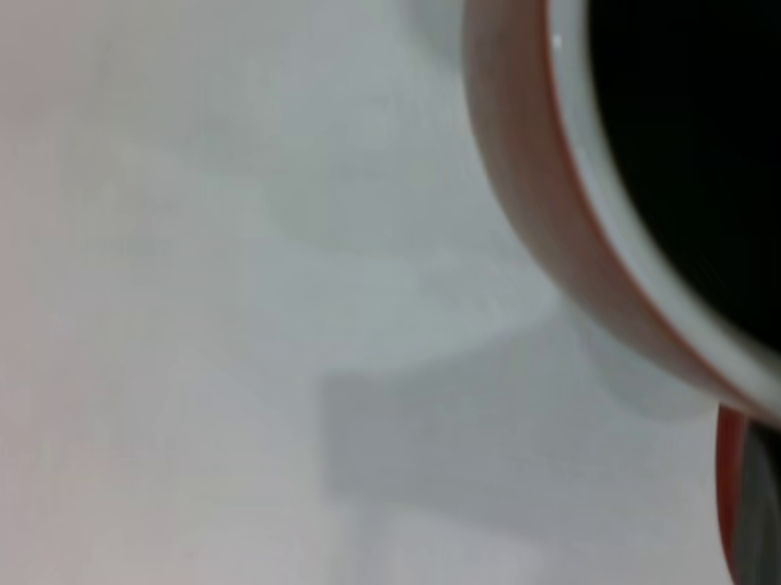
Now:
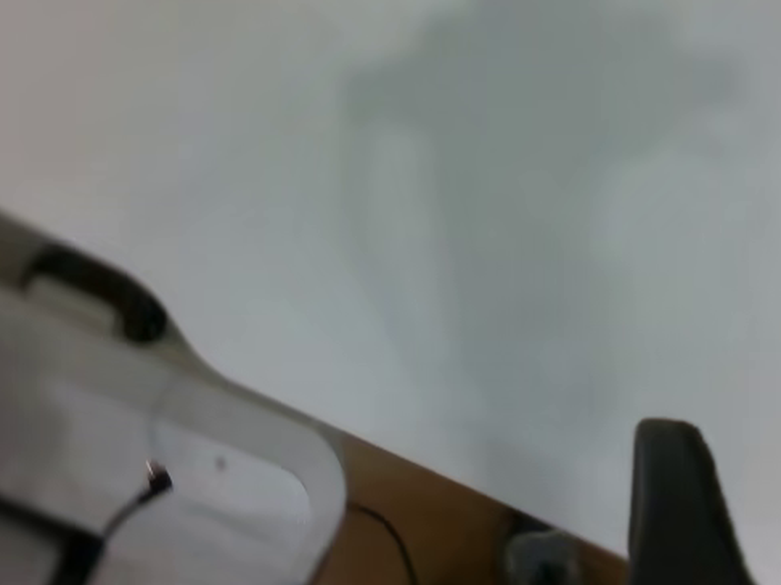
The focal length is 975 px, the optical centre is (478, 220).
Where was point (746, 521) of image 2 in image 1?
out of view
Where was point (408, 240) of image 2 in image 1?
out of view
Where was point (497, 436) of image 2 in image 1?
out of view
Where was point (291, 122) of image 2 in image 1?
out of view
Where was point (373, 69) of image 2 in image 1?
out of view
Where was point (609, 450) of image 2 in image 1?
out of view
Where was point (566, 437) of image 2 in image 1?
out of view
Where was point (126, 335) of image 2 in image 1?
out of view
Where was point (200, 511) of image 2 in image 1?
out of view
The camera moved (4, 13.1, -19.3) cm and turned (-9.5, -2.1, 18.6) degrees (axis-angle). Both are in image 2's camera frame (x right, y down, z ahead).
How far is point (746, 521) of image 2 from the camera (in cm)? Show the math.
Match in image 1: out of view, so can't triangulate
Depth by eye ≈ 48.0 cm
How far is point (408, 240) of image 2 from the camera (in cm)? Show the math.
Match in image 1: out of view, so can't triangulate
Depth by eye ≈ 41.9 cm
